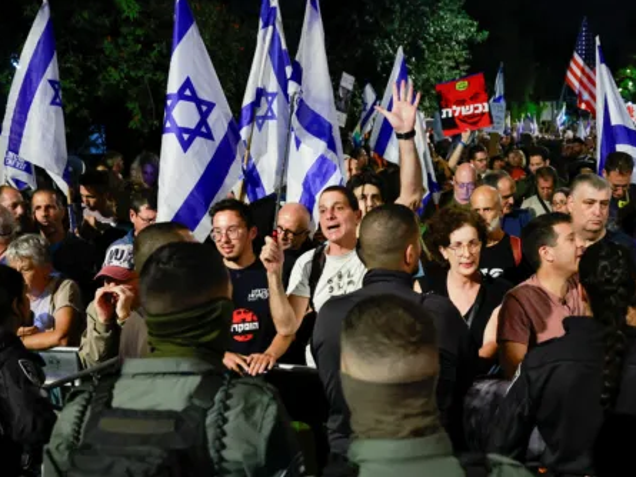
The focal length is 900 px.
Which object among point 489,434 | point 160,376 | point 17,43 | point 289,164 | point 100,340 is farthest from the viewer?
point 17,43

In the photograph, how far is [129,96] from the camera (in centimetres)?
2117

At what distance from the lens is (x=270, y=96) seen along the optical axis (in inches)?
311

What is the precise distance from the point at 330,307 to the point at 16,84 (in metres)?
5.26

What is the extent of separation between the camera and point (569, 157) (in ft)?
61.0

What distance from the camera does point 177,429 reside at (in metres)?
2.72

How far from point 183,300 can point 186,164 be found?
12.8 ft

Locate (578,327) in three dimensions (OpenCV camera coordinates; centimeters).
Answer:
(103, 35, 350)

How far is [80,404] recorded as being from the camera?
116 inches

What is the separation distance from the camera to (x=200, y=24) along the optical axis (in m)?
21.0

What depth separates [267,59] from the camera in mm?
7983

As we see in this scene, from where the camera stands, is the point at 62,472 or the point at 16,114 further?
the point at 16,114

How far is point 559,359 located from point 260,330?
92.9 inches

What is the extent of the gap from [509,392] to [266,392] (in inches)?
47.0

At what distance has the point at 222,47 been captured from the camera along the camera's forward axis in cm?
2155

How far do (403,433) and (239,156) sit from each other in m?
5.15

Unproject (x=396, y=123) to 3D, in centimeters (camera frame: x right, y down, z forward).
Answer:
(60, -87, 683)

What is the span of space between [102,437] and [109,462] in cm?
8

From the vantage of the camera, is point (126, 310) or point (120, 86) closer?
point (126, 310)

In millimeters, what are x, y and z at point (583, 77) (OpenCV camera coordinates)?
(5806, -3521, 19439)

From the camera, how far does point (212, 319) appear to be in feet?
9.84

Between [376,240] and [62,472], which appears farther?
[376,240]

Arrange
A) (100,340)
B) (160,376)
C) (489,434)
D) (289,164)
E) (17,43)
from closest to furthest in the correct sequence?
(160,376) < (489,434) < (100,340) < (289,164) < (17,43)
